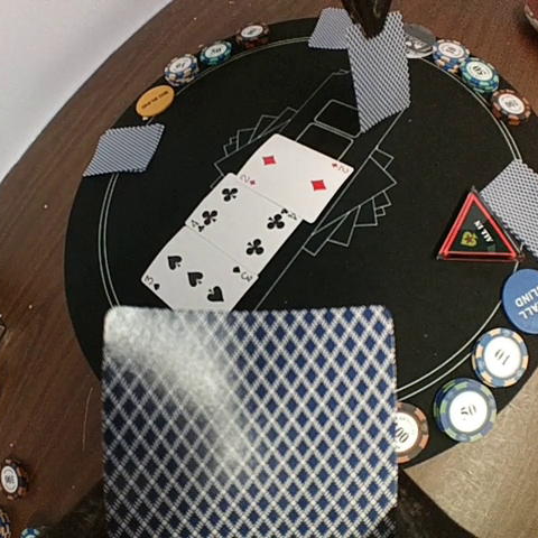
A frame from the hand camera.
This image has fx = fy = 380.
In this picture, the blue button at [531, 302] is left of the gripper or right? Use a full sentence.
In this image, the blue button at [531, 302] sits on the gripper's right.
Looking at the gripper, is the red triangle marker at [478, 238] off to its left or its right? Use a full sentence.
To reach the red triangle marker at [478, 238], the hand has to go right.
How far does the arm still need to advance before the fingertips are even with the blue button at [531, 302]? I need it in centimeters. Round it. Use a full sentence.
The along-axis distance from the fingertips to the blue button at [531, 302] works out to 13 centimeters.
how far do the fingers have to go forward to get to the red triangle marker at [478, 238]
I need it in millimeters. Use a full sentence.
Along the gripper's pointing direction, the red triangle marker at [478, 238] lies ahead of the fingertips by 174 millimeters.
